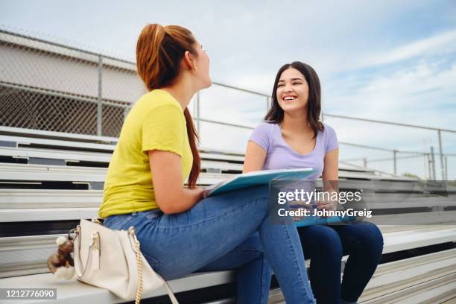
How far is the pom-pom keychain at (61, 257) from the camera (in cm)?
115.9
